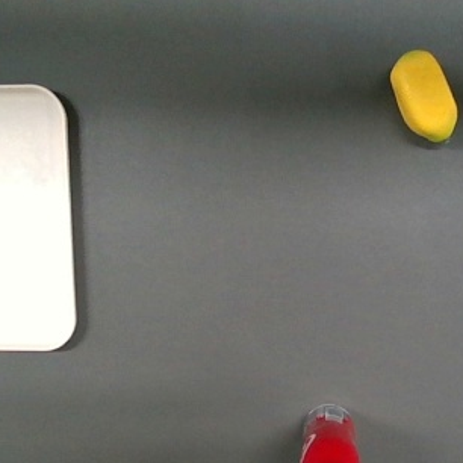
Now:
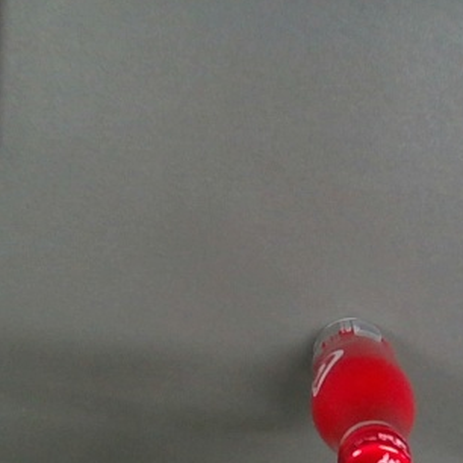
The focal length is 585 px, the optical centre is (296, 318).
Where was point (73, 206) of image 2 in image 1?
[141, 356]
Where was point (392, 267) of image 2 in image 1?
[347, 369]
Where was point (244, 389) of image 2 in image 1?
[263, 458]
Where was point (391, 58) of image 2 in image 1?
[326, 243]
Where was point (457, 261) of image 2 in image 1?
[387, 359]
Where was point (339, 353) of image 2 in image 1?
[313, 435]
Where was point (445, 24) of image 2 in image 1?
[357, 219]
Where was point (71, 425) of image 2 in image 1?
out of view
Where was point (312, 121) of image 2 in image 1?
[283, 287]
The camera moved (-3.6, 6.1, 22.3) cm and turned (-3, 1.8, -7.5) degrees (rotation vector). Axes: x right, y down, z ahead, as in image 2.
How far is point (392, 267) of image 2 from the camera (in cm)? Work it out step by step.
Same point in image 1: (347, 369)
Lens distortion: small
Without the rotation = (347, 369) rotated by (3, -1.8, 7.5) degrees = (323, 343)
Parallax in y = 343 - 267 = 76 px
Pixels from centre = 343 - 318 = 25 px
Depth = (focal length × move down - pixels from centre × move ahead) / parallax = (585 × 6.1 - 25 × 22.3) / 76 = (3568.5 - 557.5) / 76 = 3011 / 76 = 39.6 cm
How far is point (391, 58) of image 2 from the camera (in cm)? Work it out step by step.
Same point in image 1: (326, 243)
Lens distortion: small
Without the rotation = (326, 243) rotated by (3, -1.8, 7.5) degrees = (319, 215)
Parallax in y = 215 - 58 = 157 px
Pixels from centre = 215 - 318 = -103 px
Depth = (focal length × move down - pixels from centre × move ahead) / parallax = (585 × 6.1 - (-103) × 22.3) / 157 = (3568.5 - (-2296.9)) / 157 = 5865.4 / 157 = 37.4 cm
